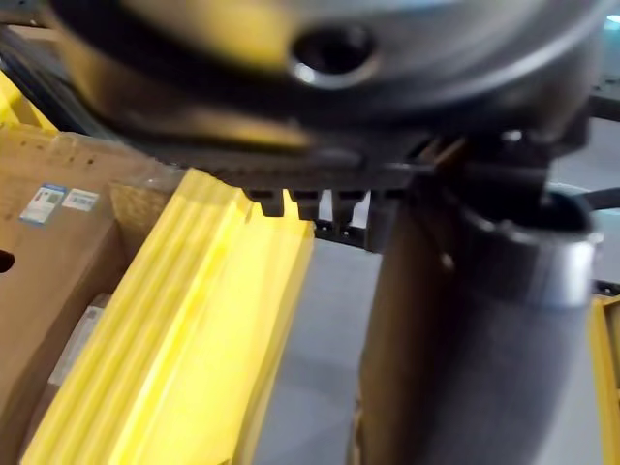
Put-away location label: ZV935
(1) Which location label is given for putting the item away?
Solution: ZV935
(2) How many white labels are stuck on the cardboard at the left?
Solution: Two
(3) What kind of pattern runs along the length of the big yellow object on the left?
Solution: Long parallel ridges
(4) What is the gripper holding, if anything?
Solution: It's unclear from this view
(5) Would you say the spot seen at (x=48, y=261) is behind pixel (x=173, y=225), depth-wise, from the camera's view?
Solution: yes
